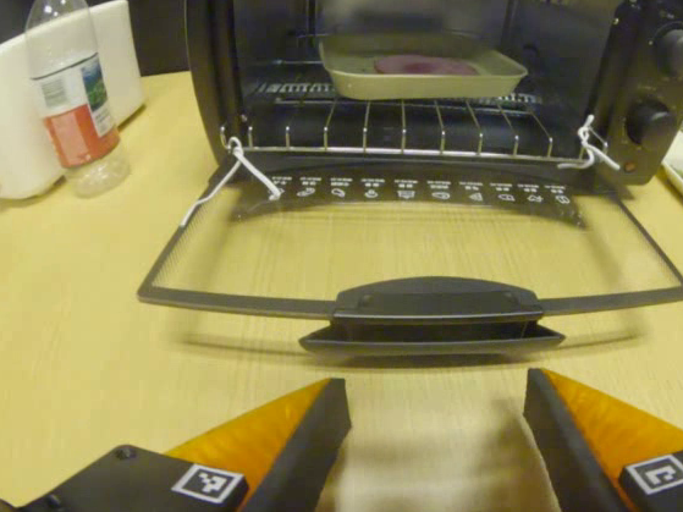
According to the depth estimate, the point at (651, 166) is 239 mm from the camera.
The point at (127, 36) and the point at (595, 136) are 525 mm apart.
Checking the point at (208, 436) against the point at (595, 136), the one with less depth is the point at (208, 436).
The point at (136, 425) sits 174 mm from the camera.
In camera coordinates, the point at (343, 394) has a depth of 157 mm.
